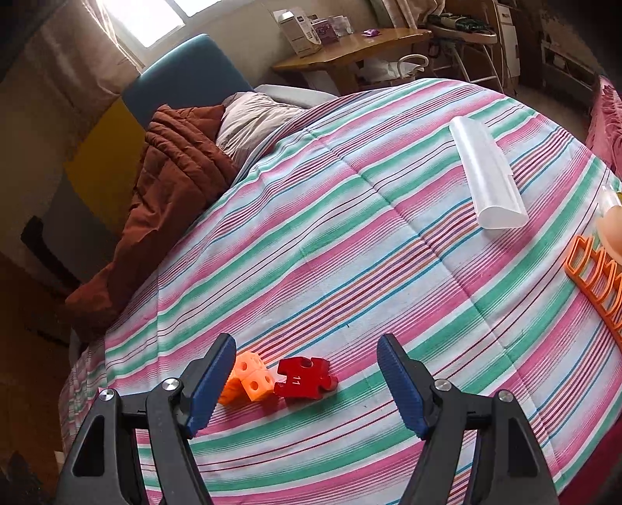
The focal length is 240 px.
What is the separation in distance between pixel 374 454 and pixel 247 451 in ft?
0.366

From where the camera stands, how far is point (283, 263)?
0.242 metres

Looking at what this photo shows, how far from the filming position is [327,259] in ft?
0.730

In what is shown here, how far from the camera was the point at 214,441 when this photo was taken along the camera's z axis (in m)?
0.180

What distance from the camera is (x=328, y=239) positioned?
0.759 ft

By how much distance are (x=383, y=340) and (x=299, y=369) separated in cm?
8.6

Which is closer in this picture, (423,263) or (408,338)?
(408,338)

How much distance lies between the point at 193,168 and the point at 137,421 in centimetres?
39.1

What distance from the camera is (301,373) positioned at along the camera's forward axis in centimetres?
16.8

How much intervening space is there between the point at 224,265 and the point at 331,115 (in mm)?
295

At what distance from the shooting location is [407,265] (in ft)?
0.612

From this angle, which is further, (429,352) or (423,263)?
(423,263)

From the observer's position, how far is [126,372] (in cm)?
27.9

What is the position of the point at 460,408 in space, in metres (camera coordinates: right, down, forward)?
(0.051, 0.045, 0.057)

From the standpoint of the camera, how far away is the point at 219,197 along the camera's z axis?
373mm

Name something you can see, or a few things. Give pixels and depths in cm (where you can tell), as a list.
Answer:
- orange cubes [251, 379]: 17.8 cm
- bedspread [350, 253]: 21.5 cm
- translucent white case [488, 175]: 15.5 cm
- orange rack [595, 272]

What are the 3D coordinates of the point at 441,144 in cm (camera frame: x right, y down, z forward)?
(16.2, -15.3, 22.3)

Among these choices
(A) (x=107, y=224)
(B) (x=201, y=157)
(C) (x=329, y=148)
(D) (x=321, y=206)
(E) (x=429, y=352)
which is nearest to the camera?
(E) (x=429, y=352)
